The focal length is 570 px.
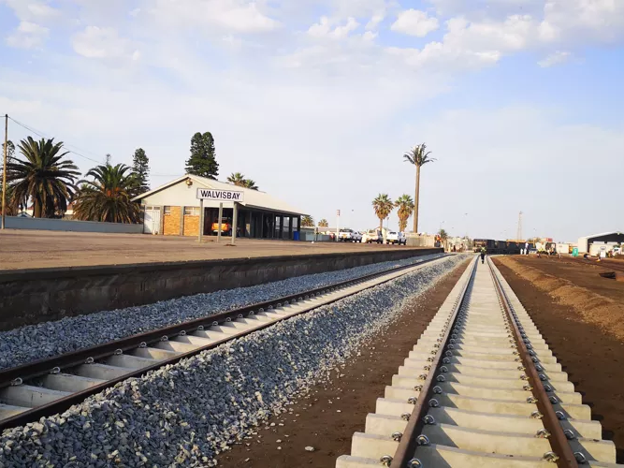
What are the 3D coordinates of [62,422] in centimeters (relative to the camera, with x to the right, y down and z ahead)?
(-206, 155, 453)

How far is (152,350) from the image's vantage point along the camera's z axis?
25.2ft

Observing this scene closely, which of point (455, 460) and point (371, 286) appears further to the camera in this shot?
point (371, 286)

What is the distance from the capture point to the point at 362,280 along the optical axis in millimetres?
22806

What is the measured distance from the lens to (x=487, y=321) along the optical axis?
43.0 ft

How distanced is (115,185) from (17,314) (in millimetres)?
50563

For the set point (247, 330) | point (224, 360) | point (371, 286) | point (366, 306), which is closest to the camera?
point (224, 360)

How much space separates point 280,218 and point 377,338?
173ft

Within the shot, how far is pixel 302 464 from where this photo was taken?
495 cm

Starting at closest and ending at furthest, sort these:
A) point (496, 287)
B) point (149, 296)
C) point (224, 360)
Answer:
point (224, 360)
point (149, 296)
point (496, 287)

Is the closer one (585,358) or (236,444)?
(236,444)

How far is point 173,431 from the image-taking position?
5172 millimetres

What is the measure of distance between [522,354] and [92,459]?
6790 millimetres

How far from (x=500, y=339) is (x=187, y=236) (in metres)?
40.0

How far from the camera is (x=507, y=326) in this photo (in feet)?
40.5

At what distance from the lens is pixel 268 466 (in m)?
4.88

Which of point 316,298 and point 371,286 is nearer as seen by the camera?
point 316,298

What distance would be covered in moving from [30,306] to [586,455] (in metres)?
8.06

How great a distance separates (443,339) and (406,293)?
10.1 meters

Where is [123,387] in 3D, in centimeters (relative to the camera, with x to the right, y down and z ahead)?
(-190, 154, 559)

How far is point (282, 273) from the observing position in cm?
2124

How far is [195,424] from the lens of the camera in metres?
5.48

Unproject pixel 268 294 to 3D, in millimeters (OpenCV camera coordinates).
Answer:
(-1236, 1680, 15740)
